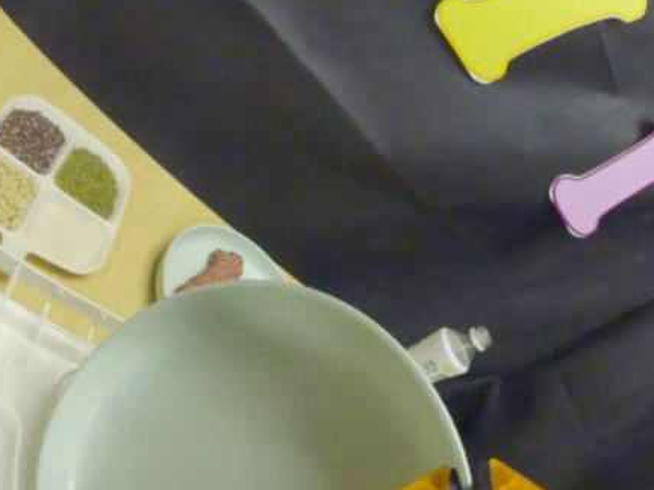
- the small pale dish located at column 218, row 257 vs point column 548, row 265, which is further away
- Point column 548, row 265.
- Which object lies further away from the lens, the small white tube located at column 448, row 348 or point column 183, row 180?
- Point column 183, row 180.
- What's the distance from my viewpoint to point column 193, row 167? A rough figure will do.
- 65cm.
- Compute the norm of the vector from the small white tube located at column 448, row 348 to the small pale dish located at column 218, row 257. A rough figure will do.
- 28cm.
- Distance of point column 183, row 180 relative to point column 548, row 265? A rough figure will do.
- 64cm.
